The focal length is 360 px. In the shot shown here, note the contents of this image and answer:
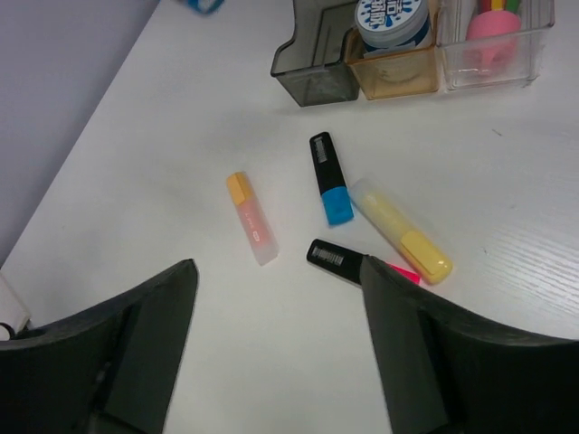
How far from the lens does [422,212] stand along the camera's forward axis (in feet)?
1.044

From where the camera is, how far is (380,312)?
12.2 centimetres

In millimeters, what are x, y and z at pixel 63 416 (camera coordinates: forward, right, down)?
(65, -42, 36)

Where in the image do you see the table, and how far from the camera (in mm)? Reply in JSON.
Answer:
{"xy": [136, 163], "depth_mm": 539}

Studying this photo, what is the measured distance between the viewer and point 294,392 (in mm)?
319

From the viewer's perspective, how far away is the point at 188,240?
17.26 inches

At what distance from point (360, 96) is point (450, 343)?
0.362m

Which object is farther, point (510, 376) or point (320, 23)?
point (320, 23)

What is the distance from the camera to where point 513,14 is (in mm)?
297

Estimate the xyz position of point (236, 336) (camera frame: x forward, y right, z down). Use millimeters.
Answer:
(365, -56, 120)

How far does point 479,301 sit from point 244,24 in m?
0.483

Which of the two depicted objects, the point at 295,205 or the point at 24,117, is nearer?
the point at 295,205

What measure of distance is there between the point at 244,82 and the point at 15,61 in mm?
386

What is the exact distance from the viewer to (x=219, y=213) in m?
0.429

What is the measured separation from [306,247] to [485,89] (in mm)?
224

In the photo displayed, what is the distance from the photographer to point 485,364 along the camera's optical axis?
0.056m

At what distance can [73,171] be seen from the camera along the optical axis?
2.022 ft

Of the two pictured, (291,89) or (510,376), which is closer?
(510,376)
